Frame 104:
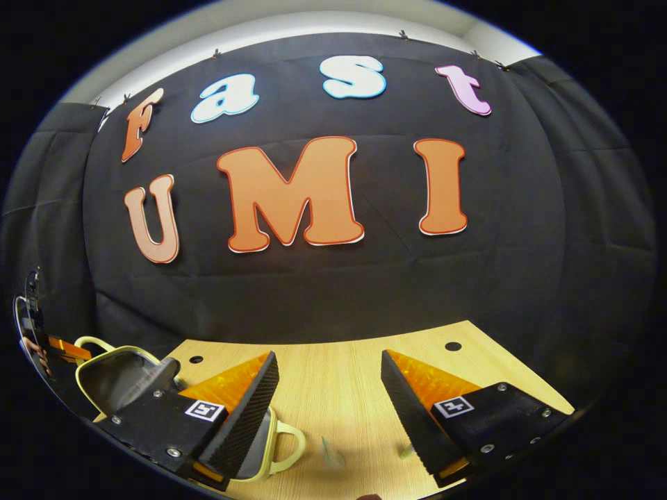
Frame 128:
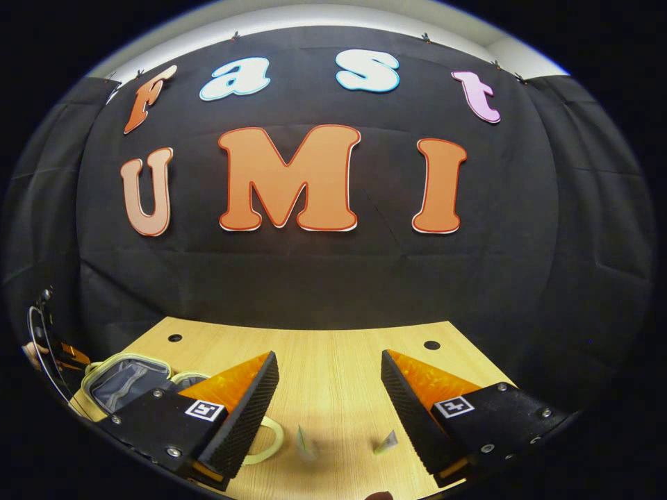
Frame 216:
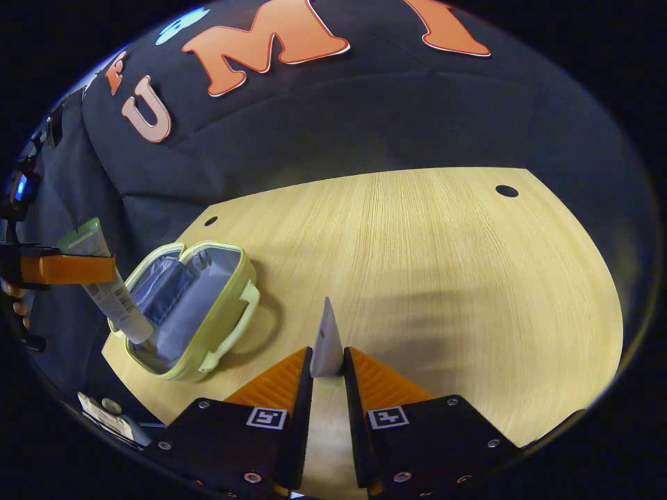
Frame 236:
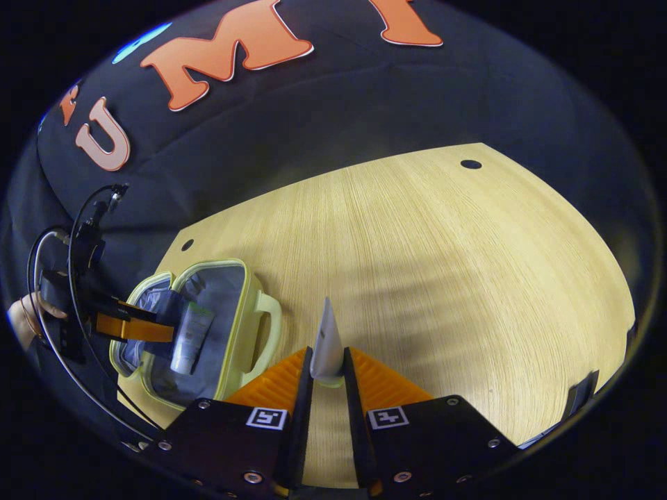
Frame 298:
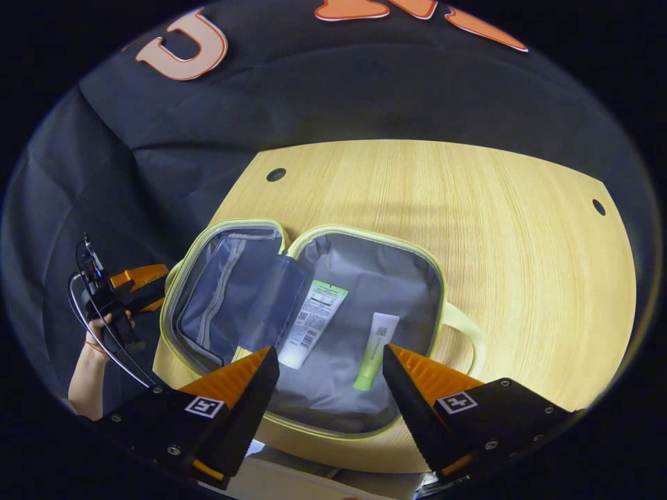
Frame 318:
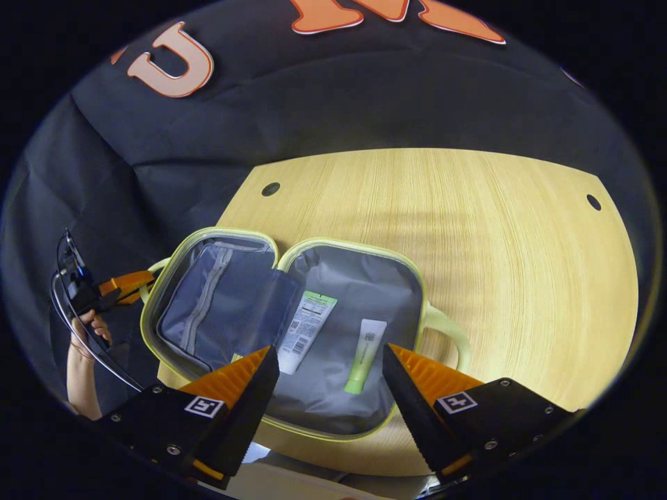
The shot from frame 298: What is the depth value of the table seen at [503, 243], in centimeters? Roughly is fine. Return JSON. {"estimate_cm": 29}
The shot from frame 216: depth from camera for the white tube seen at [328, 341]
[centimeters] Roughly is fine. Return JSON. {"estimate_cm": 12}
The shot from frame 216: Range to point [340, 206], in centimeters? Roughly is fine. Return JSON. {"estimate_cm": 49}
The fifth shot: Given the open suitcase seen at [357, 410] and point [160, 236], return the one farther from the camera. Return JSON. {"estimate": "point [160, 236]"}
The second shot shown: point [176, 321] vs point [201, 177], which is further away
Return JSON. {"estimate": "point [176, 321]"}
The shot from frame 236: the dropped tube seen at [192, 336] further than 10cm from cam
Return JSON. {"estimate": true}
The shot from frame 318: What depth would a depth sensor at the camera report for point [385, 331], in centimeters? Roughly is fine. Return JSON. {"estimate_cm": 28}
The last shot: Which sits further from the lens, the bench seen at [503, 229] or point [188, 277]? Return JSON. {"estimate": "point [188, 277]"}
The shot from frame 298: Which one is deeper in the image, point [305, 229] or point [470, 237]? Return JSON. {"estimate": "point [305, 229]"}
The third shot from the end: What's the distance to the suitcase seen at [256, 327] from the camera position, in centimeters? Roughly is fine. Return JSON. {"estimate_cm": 27}
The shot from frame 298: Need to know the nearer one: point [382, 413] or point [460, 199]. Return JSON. {"estimate": "point [382, 413]"}
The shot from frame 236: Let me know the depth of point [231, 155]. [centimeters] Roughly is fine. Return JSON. {"estimate_cm": 48}
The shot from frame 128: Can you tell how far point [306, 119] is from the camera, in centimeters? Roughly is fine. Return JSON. {"estimate_cm": 45}
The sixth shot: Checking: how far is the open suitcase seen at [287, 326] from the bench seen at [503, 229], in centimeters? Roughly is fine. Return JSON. {"estimate_cm": 42}
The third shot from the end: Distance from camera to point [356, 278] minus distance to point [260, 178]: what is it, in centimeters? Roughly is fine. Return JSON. {"estimate_cm": -22}
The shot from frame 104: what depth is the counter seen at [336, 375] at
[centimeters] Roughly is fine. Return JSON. {"estimate_cm": 50}
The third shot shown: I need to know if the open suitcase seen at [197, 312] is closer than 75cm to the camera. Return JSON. {"estimate": true}
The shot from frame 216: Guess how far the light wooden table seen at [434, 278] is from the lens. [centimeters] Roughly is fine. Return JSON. {"estimate_cm": 29}
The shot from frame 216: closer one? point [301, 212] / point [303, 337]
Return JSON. {"estimate": "point [303, 337]"}
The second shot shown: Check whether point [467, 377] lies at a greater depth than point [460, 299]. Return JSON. {"estimate": false}
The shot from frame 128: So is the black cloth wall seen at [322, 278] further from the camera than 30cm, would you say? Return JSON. {"estimate": true}
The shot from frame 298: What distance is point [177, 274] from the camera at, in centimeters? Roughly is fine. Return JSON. {"estimate_cm": 35}
